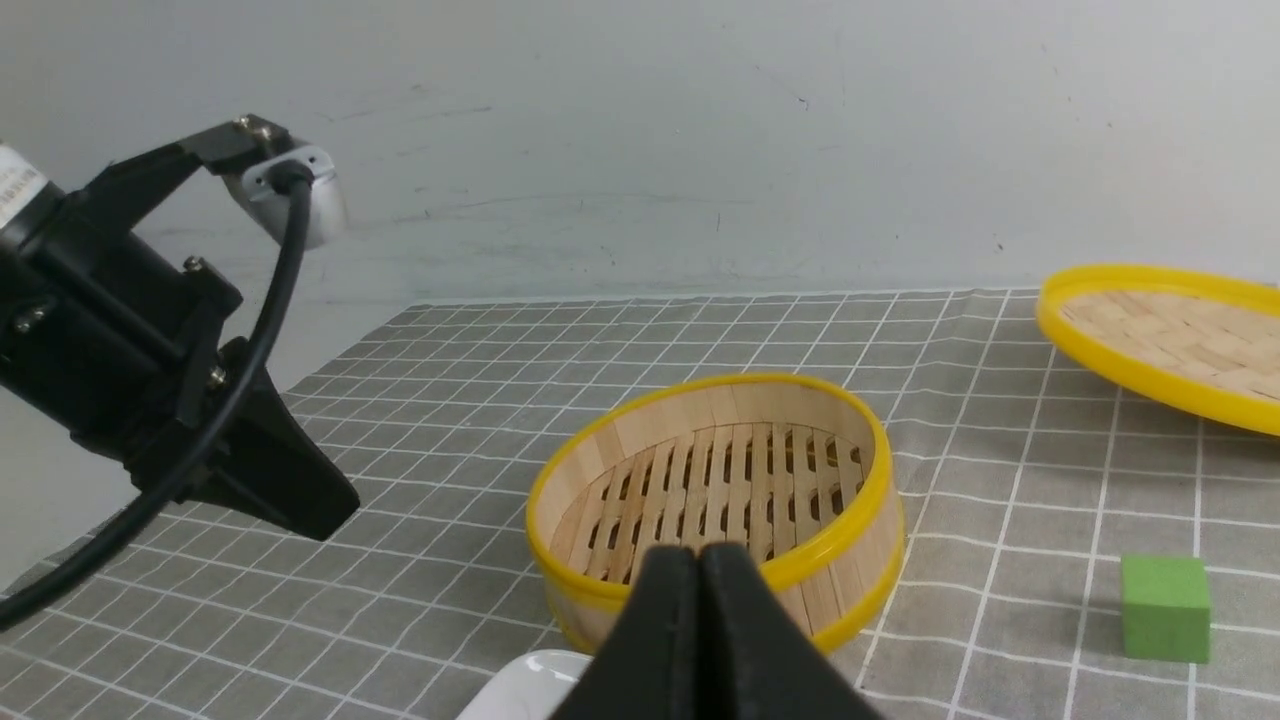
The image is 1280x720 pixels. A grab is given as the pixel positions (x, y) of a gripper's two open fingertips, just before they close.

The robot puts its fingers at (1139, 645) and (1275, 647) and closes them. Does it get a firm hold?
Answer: No

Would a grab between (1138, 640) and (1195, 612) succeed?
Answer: No

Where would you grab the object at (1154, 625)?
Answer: [[1097, 617], [1232, 627]]

